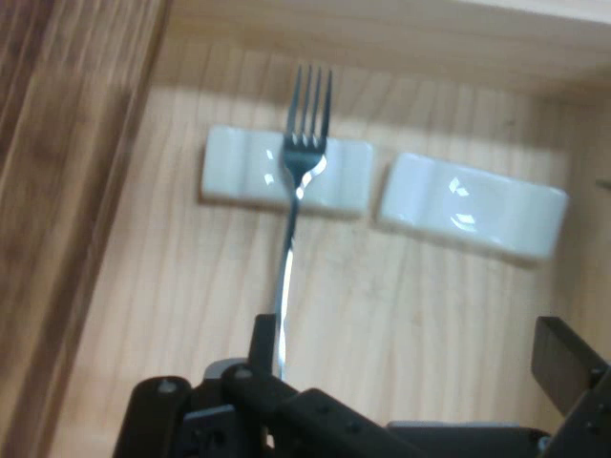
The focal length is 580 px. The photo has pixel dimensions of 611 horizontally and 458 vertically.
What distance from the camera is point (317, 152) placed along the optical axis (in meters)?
0.36

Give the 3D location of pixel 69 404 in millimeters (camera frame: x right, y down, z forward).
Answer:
(-144, 107, 355)

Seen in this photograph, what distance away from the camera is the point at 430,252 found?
37.0 centimetres

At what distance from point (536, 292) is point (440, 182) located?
9.1 centimetres

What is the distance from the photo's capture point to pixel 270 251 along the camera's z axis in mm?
368

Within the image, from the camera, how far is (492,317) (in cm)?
36.4

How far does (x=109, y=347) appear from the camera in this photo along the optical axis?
1.185ft

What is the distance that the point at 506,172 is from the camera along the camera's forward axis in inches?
14.95

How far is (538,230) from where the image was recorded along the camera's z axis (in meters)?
0.36

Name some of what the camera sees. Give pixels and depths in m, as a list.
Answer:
- fork (291,230): 0.366 m

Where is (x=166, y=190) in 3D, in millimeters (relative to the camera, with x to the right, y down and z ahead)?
(-90, -25, 374)

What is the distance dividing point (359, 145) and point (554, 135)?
13.2cm

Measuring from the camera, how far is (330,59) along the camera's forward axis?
1.277 feet

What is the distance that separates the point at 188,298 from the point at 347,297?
10.0cm

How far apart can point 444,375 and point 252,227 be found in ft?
0.50
